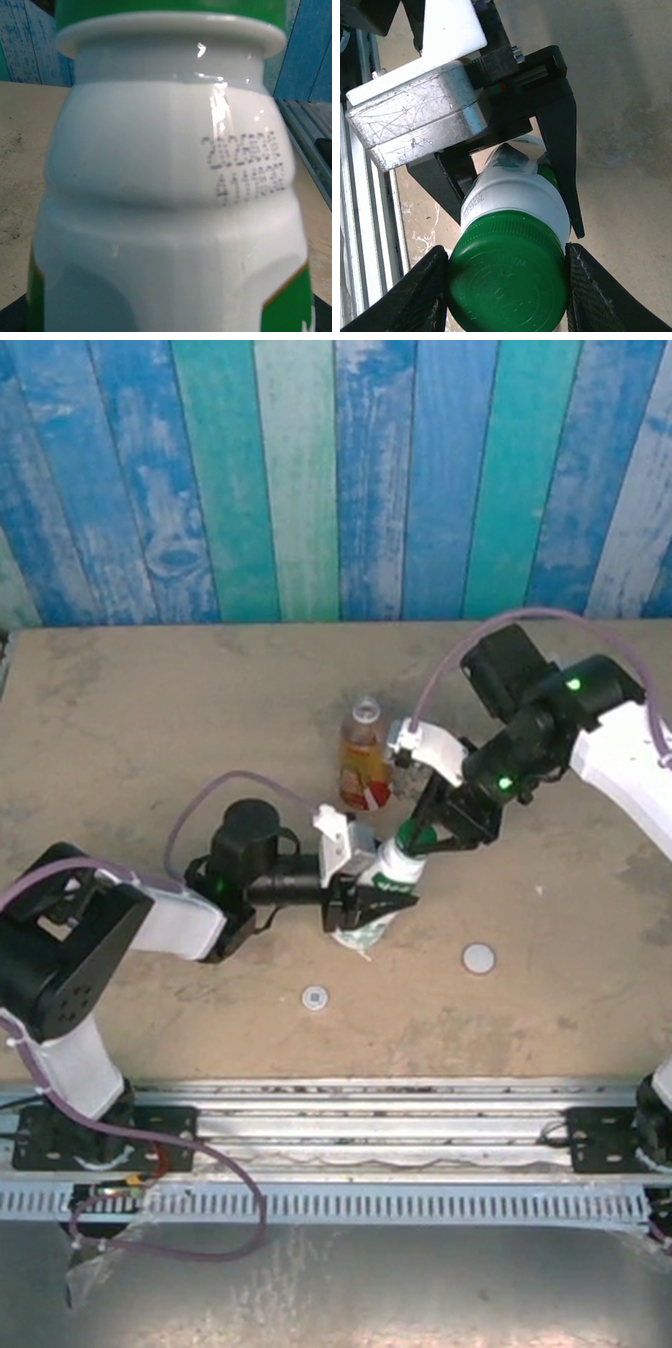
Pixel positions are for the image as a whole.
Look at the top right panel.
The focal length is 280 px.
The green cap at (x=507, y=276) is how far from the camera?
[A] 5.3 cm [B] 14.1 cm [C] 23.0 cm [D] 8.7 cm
D
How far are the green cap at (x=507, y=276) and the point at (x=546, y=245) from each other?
1.5 cm
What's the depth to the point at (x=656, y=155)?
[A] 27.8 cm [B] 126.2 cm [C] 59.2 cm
A
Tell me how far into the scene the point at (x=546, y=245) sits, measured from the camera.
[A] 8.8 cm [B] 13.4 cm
A
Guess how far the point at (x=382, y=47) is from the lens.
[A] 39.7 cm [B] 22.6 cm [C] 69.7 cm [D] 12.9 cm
A
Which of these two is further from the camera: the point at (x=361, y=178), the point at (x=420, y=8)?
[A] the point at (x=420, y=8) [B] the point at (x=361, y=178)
B
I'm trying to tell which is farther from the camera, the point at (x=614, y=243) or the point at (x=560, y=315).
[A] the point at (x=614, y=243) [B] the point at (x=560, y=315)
A
